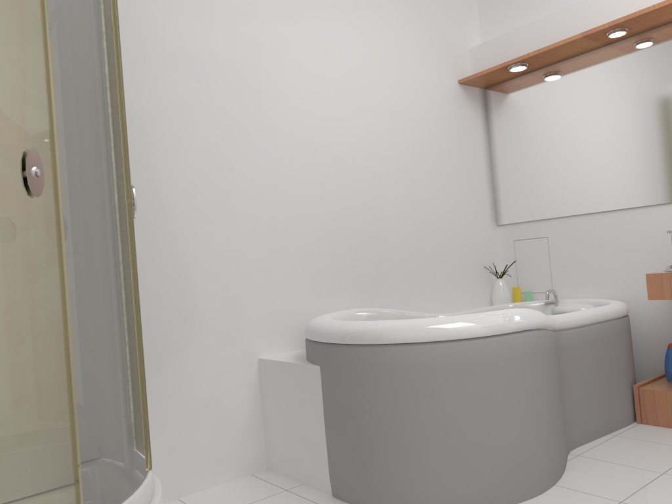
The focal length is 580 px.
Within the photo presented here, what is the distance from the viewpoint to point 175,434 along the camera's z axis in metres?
2.31

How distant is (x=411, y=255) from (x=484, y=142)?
1023 millimetres

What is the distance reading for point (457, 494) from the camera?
1947 millimetres

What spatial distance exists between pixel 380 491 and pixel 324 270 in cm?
112

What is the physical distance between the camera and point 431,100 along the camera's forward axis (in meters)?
3.42

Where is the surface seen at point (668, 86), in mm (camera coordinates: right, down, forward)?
(1662, -828, 2909)

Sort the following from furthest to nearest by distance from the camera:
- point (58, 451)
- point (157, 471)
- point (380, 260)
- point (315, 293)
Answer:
point (380, 260) > point (315, 293) > point (157, 471) > point (58, 451)

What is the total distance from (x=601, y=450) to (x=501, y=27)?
255cm

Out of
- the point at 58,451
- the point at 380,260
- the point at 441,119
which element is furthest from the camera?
the point at 441,119

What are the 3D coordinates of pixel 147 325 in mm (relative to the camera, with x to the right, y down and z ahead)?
(-735, 288, 2268)

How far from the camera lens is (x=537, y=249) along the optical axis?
353cm

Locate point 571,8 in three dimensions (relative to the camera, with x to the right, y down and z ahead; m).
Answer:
(1.27, -1.32, 3.15)

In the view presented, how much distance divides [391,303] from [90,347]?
154cm

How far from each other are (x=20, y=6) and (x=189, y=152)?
1145 mm

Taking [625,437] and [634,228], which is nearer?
[625,437]

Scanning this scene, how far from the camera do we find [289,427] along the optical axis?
2.40 meters

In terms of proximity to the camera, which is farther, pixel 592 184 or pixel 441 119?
pixel 441 119

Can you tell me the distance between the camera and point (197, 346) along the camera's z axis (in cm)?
239

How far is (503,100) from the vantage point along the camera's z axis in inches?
144

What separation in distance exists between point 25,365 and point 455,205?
2.69 metres

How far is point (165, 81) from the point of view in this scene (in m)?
2.39

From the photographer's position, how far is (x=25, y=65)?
1.30 m

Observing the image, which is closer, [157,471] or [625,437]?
[157,471]
